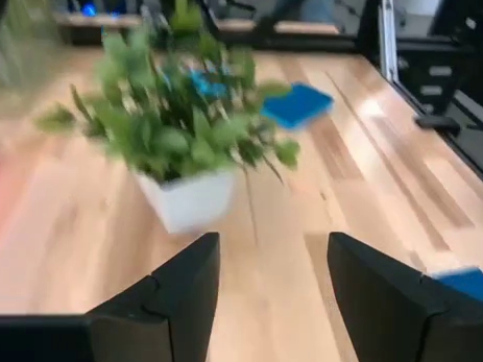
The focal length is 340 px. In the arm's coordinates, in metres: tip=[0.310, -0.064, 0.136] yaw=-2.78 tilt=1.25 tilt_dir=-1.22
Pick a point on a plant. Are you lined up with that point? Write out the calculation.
Plant: at (172, 115)
Where the gripper would land if lowered vertically: below the picture
Error right in the picture ≈ -0.059 m
Error up in the picture ≈ 0.133 m
Picture right, in the arm's axes = (cos(yaw), sin(yaw)) = (cos(-2.78), sin(-2.78)) = (-0.935, -0.354)
Picture up, in the arm's axes = (-sin(yaw), cos(yaw)) = (0.354, -0.935)
Move = error right × picture right + error up × picture up = -0.059 × (-0.935, -0.354) + 0.133 × (0.354, -0.935) = (0.102, -0.103) m
Goal = tip + move = (0.310, -0.064) + (0.102, -0.103) = (0.412, -0.167) m
Length of the move = √(0.102² + (-0.103)²) = 0.145 m
Lined up (within 0.02 m)? 0.145 ≥ 0.02, so no
